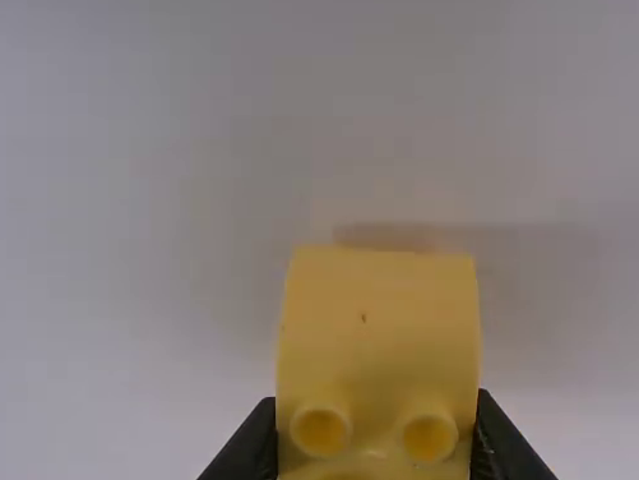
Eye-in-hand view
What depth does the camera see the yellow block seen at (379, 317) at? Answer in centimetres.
8
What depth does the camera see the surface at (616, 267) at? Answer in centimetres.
10
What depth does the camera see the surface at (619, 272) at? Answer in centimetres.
10
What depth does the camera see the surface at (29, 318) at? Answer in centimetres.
12
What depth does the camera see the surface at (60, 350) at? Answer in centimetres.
12
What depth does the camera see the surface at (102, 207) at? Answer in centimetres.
10
